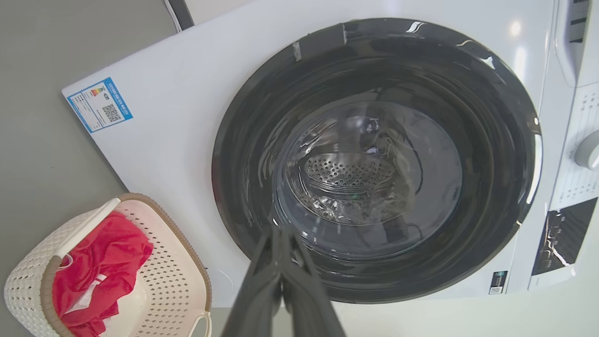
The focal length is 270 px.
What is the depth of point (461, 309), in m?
1.250
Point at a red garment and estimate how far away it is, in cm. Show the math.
Location: (111, 254)
Endpoints: (72, 262), (127, 294)
Span in the image = sqrt((127 - 72)^2 + (294 - 262)^2) = 64 px
Real span: about 9.6 cm
Depth = focal length * real span / span in the image = 270 * 9.6 / 64 = 40.5 cm
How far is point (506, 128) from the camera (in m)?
0.342
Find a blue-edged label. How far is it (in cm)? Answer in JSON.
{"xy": [98, 103], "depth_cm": 45.9}
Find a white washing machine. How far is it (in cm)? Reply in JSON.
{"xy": [400, 126], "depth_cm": 40.4}
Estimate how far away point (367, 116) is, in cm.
40.0
